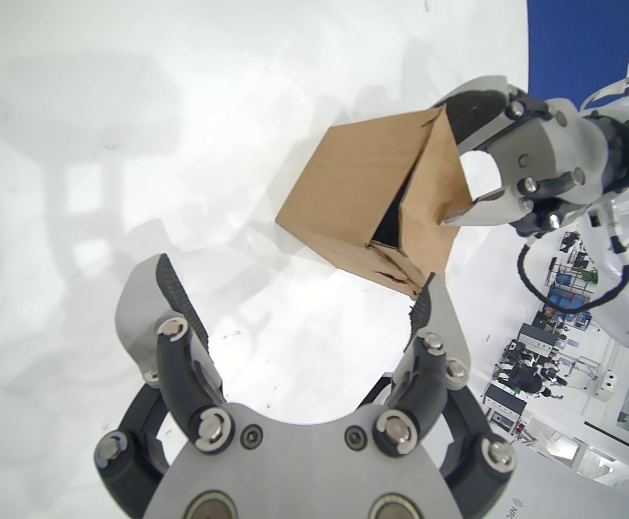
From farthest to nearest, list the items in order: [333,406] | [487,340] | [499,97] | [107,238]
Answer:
[487,340] > [333,406] > [499,97] > [107,238]

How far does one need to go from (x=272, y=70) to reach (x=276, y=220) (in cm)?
8.8

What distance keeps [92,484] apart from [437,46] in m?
0.443

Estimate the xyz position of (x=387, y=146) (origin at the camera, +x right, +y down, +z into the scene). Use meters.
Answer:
(0.038, -0.060, 0.132)

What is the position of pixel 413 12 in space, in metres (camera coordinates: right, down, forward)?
(0.082, -0.205, 0.196)

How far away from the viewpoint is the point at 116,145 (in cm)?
10.5

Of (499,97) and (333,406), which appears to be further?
(333,406)

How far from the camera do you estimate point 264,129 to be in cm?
14.7

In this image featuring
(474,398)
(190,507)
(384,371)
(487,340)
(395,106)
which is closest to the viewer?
(190,507)

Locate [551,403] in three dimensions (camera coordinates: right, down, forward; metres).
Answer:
(5.055, 3.039, 4.880)

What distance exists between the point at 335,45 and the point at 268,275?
16.2cm

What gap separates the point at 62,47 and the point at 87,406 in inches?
6.92

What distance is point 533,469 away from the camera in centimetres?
31.6

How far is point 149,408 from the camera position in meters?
0.072

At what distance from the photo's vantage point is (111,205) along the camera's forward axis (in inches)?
4.31

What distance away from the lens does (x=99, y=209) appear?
0.349 ft

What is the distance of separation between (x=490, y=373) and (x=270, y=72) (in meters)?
6.684

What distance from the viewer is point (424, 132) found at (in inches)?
4.82

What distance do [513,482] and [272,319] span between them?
40.9 cm

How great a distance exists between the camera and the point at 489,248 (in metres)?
2.874

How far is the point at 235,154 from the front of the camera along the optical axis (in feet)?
0.460

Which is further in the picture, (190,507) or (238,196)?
(238,196)

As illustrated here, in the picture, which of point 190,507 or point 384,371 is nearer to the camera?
point 190,507
